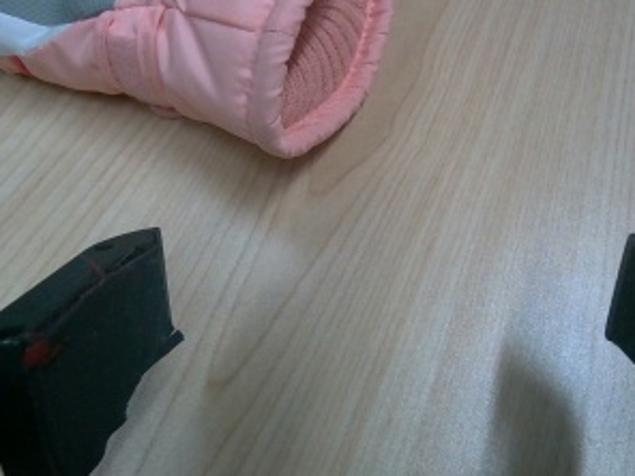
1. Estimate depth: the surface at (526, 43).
around 16.6 cm
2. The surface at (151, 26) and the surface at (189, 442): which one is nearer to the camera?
the surface at (189, 442)
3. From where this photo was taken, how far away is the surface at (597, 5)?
around 17.6 cm
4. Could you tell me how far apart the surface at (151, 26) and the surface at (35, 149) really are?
around 5.9 cm
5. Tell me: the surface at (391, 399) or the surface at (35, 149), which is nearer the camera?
the surface at (391, 399)
